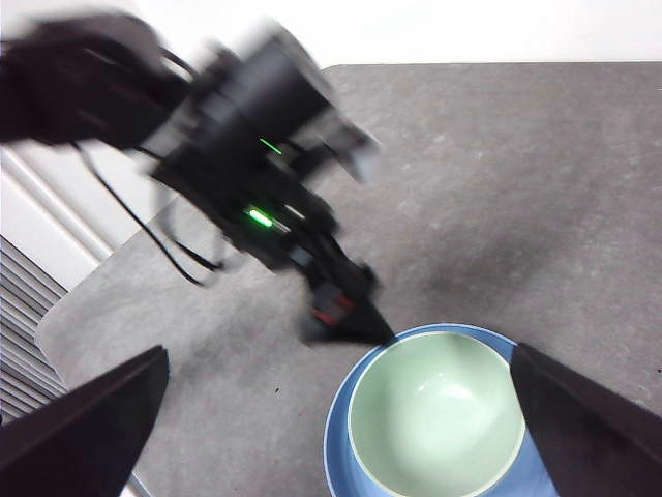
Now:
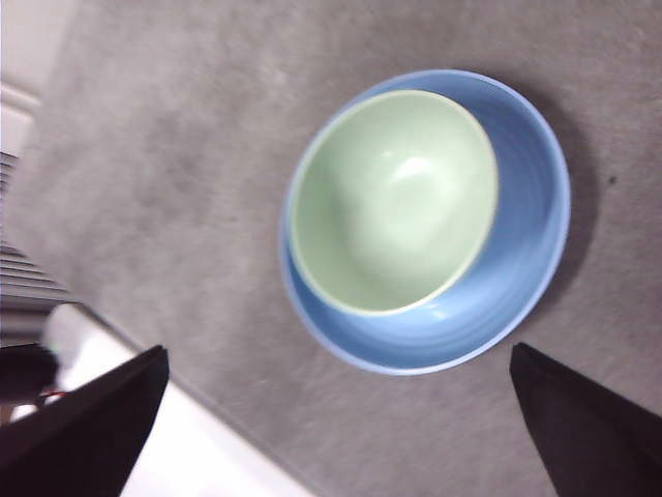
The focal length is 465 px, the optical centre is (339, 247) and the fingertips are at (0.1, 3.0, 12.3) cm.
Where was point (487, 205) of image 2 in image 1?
[512, 442]
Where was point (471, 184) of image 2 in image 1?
[500, 418]
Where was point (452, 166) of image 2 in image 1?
[486, 399]
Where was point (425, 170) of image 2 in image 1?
[462, 396]
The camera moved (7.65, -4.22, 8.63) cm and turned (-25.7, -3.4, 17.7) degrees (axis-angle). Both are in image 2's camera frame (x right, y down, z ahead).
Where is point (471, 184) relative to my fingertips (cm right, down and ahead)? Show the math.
Match in image 1: (500, 418)
Lens distortion: small
With the camera's turn undone = (500, 418) rotated by (25.7, 3.4, -17.7) degrees = (537, 147)
Parallax in x = 537 - 471 = 66 px
Pixels from centre = 537 - 339 = 198 px
Depth = (focal length · move right - pixels from centre · move ahead) / parallax = (465 · 7.65 - 198 · 8.63) / 66 = (3557.25 - 1708.74) / 66 = 1848.51 / 66 = 28.0 cm
Right of the camera = (x - centre x) · depth / focal length = (471 - 339) · 28.0 / 465 = 7.9 cm
Down from the camera = (y - centre y) · depth / focal length = (184 - 247) · 28.0 / 465 = -3.8 cm
From the fingertips = (right, down, depth) - fingertips = (7.9, -3.8, 28.0) - (0.1, 3.0, 12.3) = (7.8, -6.8, 15.7) cm
Between the fingers? no
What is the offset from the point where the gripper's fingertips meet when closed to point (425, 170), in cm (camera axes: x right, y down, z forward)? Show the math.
Match in image 1: (462, 396)
Lens distortion: small
With the camera's turn undone = (462, 396) rotated by (25.7, 3.4, -17.7) degrees = (496, 138)
Parallax in x = 496 - 425 = 71 px
Pixels from centre = 496 - 339 = 157 px
Depth = (focal length · move right - pixels from centre · move ahead) / parallax = (465 · 7.65 - 157 · 8.63) / 71 = (3557.25 - 1354.91) / 71 = 2202.34 / 71 = 31.0 cm
Right of the camera = (x - centre x) · depth / focal length = (425 - 339) · 31.0 / 465 = 5.7 cm
Down from the camera = (y - centre y) · depth / focal length = (170 - 247) · 31.0 / 465 = -5.1 cm
From the fingertips = (right, down, depth) - fingertips = (5.7, -5.1, 31.0) - (0.1, 3.0, 12.3) = (5.6, -8.1, 18.7) cm
Between the fingers? no
